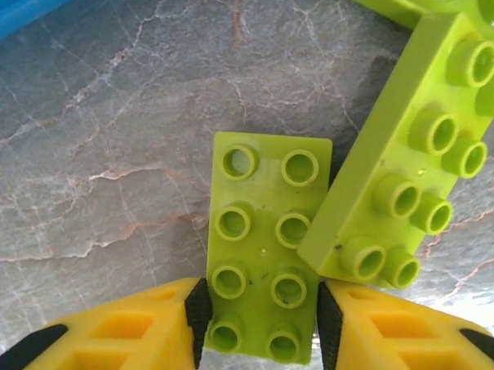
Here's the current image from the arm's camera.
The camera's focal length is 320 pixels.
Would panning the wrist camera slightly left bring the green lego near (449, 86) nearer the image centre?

no

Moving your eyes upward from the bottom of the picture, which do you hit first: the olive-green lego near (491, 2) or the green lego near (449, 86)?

the green lego

